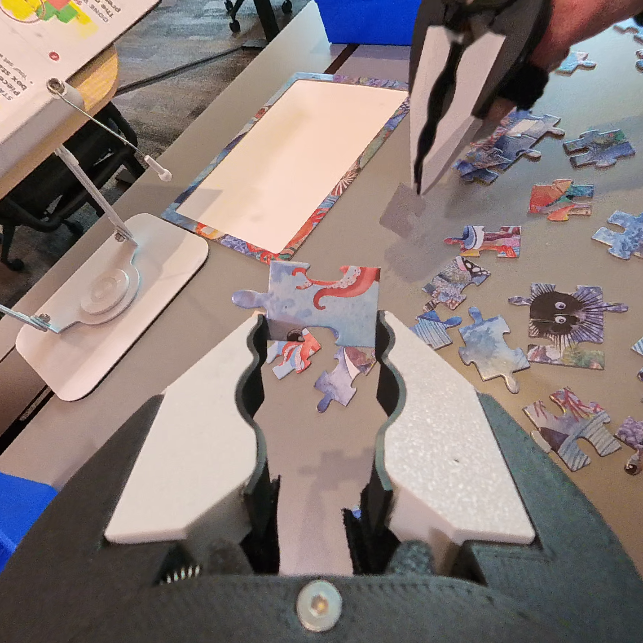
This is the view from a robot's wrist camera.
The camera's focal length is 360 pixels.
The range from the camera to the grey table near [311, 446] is 27 centimetres.
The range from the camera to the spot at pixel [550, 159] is 35 centimetres.
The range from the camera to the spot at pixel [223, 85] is 239 centimetres.
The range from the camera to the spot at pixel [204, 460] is 7 centimetres.
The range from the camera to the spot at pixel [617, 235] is 29 centimetres.
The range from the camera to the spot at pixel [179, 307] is 39 centimetres.
